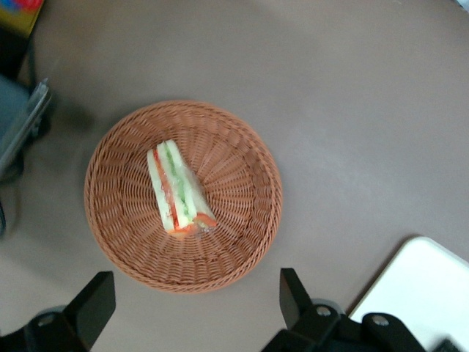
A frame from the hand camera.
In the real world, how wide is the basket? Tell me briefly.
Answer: About 294 millimetres.
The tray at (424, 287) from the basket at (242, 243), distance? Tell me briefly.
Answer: About 335 millimetres.
